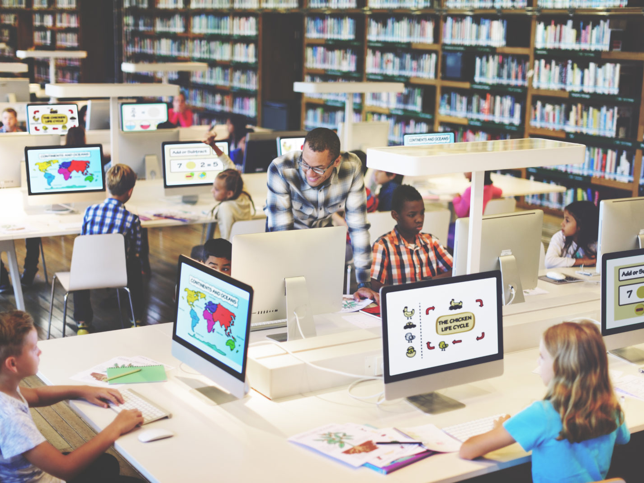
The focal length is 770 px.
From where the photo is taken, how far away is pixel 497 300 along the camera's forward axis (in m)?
2.41

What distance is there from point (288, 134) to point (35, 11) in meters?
10.6

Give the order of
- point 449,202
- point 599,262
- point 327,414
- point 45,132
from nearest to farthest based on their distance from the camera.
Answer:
1. point 327,414
2. point 599,262
3. point 449,202
4. point 45,132

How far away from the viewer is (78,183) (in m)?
4.89

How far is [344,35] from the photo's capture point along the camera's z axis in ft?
30.4

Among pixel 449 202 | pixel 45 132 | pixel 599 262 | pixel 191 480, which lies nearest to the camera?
pixel 191 480

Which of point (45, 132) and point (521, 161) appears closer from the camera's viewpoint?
point (521, 161)

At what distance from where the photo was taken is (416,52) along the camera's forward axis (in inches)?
337

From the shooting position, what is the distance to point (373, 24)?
8.90 m

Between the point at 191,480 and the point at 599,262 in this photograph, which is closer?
the point at 191,480

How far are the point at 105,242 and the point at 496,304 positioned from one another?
2.28m

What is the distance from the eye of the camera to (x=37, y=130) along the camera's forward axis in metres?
7.51

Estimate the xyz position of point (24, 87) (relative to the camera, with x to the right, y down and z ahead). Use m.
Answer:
(-3.84, -2.00, 9.89)

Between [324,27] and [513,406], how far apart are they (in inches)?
309

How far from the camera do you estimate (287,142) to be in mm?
6126

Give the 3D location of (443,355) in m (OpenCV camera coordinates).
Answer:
(0.37, 0.34, 2.32)

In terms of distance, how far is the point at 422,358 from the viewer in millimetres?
2277

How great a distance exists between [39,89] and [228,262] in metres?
8.58

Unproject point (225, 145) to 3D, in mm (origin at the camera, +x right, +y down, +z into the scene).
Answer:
(-703, -703, 5614)

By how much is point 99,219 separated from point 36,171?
88cm

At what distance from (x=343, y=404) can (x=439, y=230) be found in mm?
2431

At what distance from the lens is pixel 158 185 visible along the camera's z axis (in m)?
5.61
